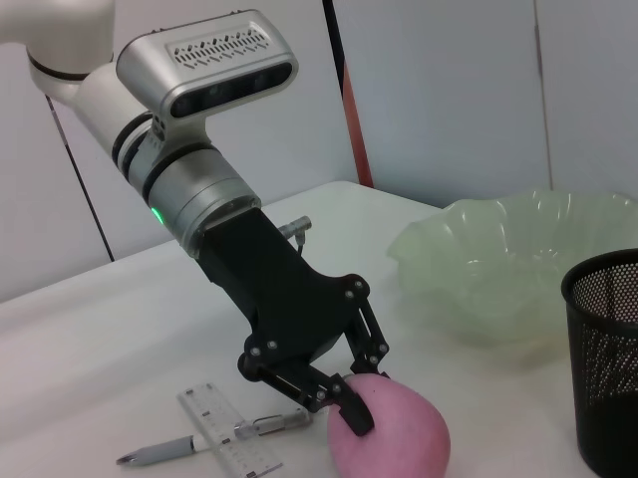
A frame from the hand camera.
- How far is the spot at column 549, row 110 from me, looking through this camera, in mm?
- 588 mm
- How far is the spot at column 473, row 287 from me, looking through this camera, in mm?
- 551 mm
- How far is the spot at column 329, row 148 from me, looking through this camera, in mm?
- 966 mm
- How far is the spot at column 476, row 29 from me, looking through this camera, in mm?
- 639 mm
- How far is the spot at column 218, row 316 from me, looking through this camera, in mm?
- 613 mm
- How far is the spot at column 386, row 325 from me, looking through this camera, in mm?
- 524 mm
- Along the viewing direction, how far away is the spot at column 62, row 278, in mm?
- 832 mm
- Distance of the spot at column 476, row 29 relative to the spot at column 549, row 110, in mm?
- 123 mm
